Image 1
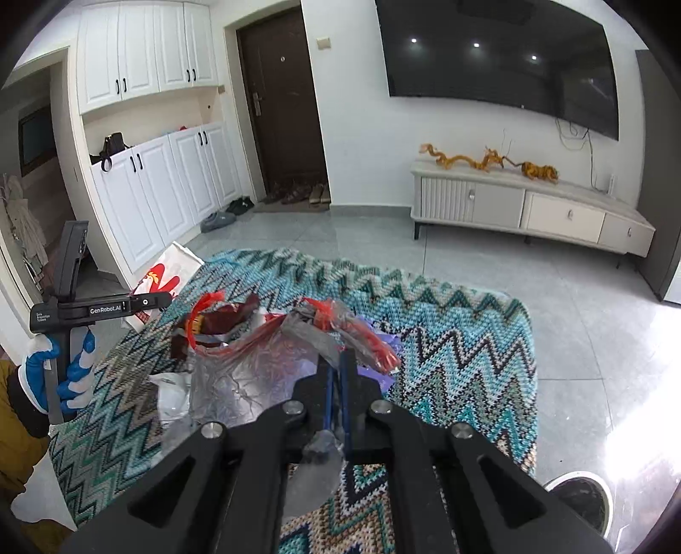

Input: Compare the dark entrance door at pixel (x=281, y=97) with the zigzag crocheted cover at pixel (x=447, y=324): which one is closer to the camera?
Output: the zigzag crocheted cover
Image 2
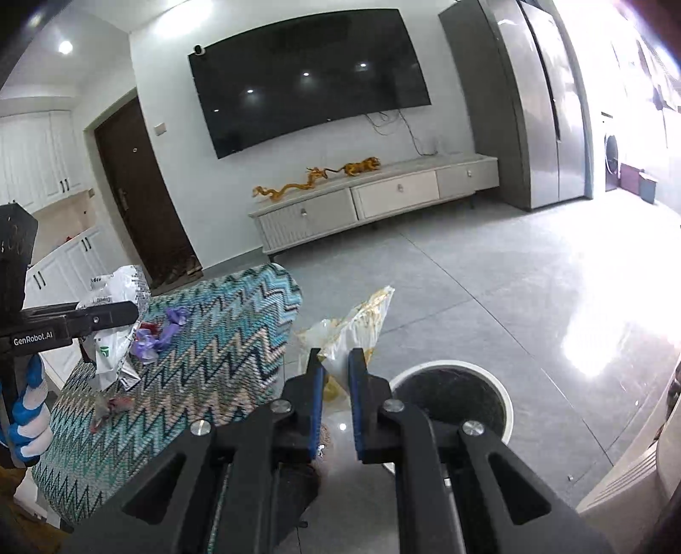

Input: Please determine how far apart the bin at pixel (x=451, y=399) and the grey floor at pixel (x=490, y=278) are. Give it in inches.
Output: 30.4 inches
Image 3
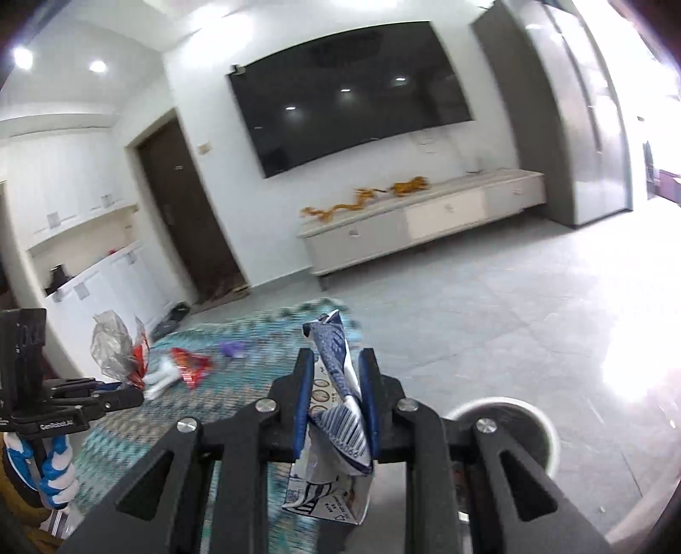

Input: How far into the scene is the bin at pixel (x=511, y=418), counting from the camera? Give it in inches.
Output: 14.8 inches
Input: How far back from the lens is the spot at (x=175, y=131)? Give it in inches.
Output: 77.5 inches
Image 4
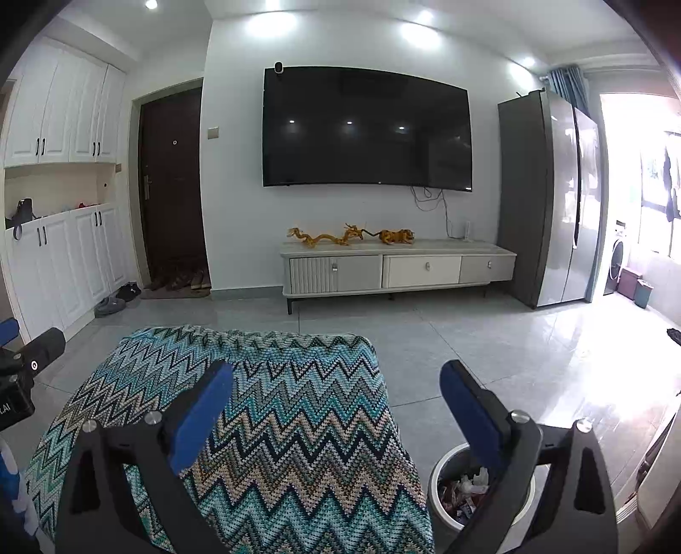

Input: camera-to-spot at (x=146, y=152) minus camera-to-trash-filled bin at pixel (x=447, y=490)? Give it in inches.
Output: 57.8 inches
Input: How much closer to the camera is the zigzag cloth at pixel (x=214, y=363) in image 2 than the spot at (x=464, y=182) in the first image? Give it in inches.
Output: 32.9 inches
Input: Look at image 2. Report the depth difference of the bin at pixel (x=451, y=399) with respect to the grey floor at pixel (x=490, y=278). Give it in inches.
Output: -22.2 inches
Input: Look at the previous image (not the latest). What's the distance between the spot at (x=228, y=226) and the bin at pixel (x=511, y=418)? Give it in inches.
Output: 78.8 inches
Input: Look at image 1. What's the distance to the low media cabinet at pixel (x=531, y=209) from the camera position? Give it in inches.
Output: 42.5 inches
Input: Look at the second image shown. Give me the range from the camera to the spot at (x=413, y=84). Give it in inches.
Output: 55.0 inches
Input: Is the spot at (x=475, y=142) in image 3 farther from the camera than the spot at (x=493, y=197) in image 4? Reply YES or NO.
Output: NO
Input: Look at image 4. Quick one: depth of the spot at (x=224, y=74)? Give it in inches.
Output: 51.1 inches
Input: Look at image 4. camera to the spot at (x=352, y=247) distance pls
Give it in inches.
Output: 65.9 inches
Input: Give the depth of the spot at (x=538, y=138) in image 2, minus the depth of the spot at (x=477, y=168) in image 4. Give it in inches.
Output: -24.3 inches
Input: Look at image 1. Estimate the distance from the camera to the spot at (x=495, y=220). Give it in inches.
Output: 47.2 inches
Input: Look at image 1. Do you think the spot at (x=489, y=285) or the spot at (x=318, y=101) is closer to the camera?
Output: the spot at (x=489, y=285)
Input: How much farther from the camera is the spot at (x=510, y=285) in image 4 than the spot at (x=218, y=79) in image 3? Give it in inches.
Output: 22.6 inches
